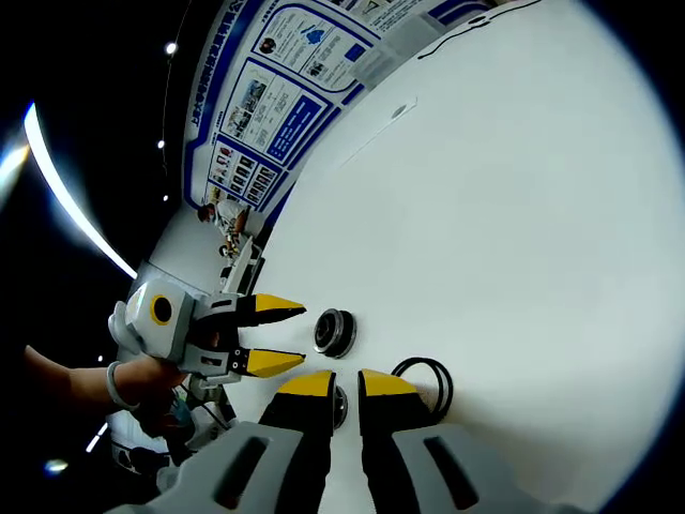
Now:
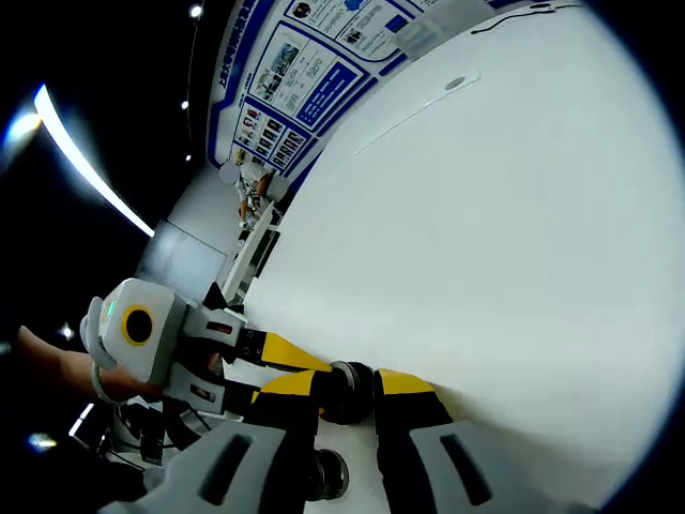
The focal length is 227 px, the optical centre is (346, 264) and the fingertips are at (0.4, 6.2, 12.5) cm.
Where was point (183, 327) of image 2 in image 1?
[193, 314]
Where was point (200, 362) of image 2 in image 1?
[207, 340]
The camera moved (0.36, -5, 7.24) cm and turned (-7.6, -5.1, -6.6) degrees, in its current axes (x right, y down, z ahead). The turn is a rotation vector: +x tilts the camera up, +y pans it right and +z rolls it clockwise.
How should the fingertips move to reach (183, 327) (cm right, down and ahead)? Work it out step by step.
Match in image 1: (193, 314)
Lens distortion: too large to triangulate
Depth ≈ 13.9 cm
Right of the camera ≈ -12.8 cm
Down from the camera ≈ 4.9 cm
From the fingertips = (right, down, depth) - fingertips = (-12.8, 4.9, 13.9) - (0.4, 6.2, 12.5) = (-13.2, -1.3, 1.4) cm
Is that point where the fingertips would close? no
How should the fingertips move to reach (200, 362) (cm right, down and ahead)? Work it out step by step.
Match in image 1: (207, 340)
Lens distortion: too large to triangulate
Depth ≈ 14.6 cm
Right of the camera ≈ -12.0 cm
Down from the camera ≈ 8.0 cm
From the fingertips = (right, down, depth) - fingertips = (-12.0, 8.0, 14.6) - (0.4, 6.2, 12.5) = (-12.4, 1.8, 2.1) cm
Is that point where the fingertips would close? no
